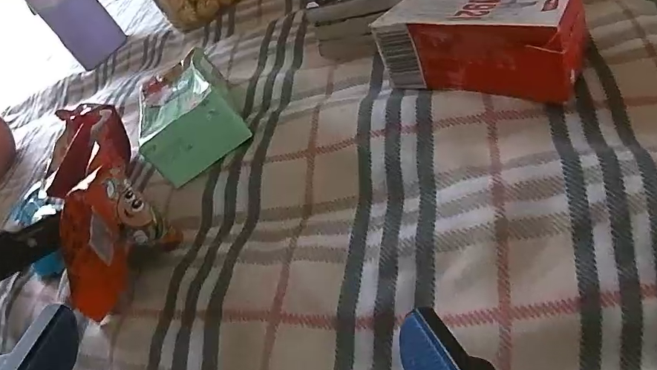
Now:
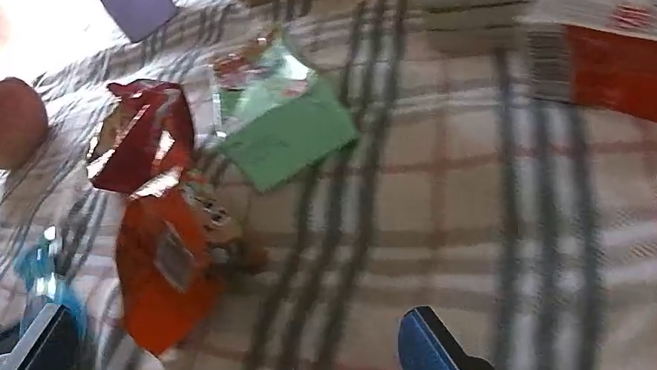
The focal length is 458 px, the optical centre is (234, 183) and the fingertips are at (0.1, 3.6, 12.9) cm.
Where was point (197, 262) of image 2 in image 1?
[120, 241]
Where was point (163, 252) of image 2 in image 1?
[94, 235]
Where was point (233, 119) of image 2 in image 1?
[150, 130]
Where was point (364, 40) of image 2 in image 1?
[271, 55]
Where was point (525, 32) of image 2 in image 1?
[378, 34]
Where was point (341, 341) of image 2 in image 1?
[227, 293]
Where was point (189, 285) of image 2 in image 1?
[113, 259]
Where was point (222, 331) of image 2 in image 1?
[143, 296]
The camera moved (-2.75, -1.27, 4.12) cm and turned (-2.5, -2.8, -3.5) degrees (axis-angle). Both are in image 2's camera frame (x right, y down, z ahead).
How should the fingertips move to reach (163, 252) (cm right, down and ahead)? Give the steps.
Same point in image 1: (94, 235)
Lens distortion: too large to triangulate
Depth ≈ 14.5 cm
Right of the camera = (x - centre x) × depth / focal length = (163 - 234) × 14.5 / 458 = -2.2 cm
Down from the camera = (y - centre y) × depth / focal length = (252 - 183) × 14.5 / 458 = 2.2 cm
From the fingertips = (right, down, depth) - fingertips = (-2.2, 2.2, 14.5) - (0.1, 3.6, 12.9) = (-2.3, -1.4, 1.6) cm
If I closed now, would that point be between the fingertips? no
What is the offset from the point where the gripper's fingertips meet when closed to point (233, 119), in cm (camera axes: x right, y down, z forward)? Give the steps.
Same point in image 1: (150, 130)
Lens distortion: small
With the camera's turn undone = (150, 130) rotated by (2.5, 2.8, 3.5) degrees = (176, 106)
Shift in x = 176 - 233 = -57 px
Pixels from centre = 176 - 234 = -58 px
Depth = (focal length × move right - pixels from centre × move ahead) / shift = (458 × (-2.75) - (-58) × 4.12) / (-57) = (-1259.5 - (-238.96)) / (-57) = -1020.54 / (-57) = 17.9 cm
Right of the camera = (x - centre x) × depth / focal length = (233 - 234) × 17.9 / 458 = 0.0 cm
Down from the camera = (y - centre y) × depth / focal length = (119 - 183) × 17.9 / 458 = -2.5 cm
From the fingertips = (right, down, depth) - fingertips = (0.0, -2.5, 17.9) - (0.1, 3.6, 12.9) = (-0.1, -6.1, 5.0) cm
If I closed now, would that point be between the fingertips? no
